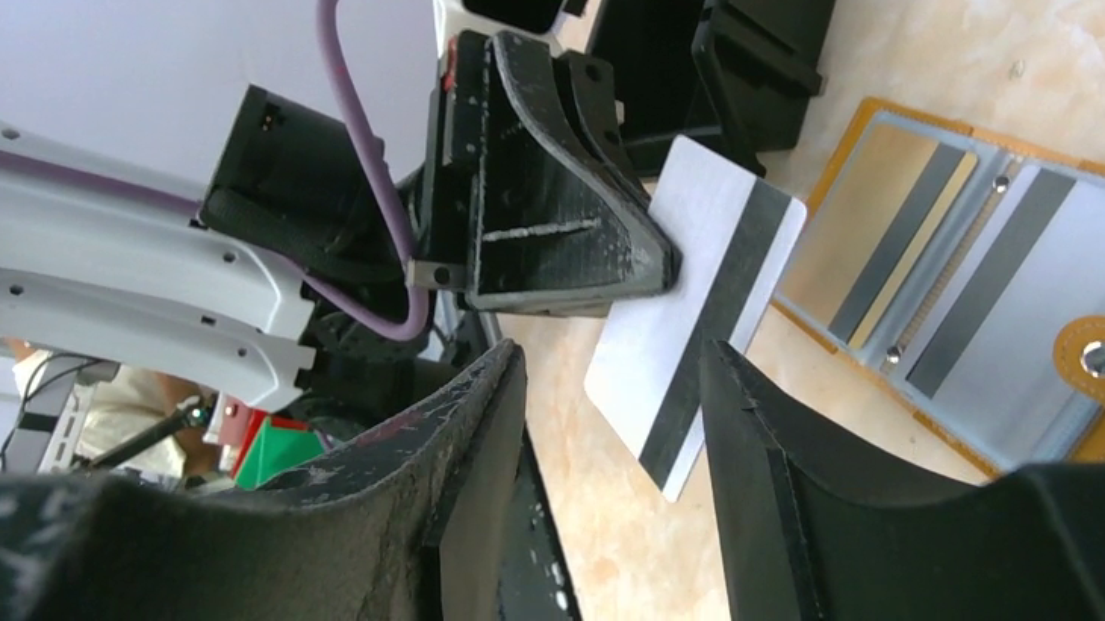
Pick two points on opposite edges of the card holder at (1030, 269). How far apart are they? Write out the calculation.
Physical size: about 10.6 cm
Edges: (975, 462), (1063, 157)
Size in pixels = sqrt((1063 - 975)^2 + (462 - 157)^2) = 317 px
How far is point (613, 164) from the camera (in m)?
0.216
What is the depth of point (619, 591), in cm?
33.7
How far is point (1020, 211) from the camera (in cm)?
21.9
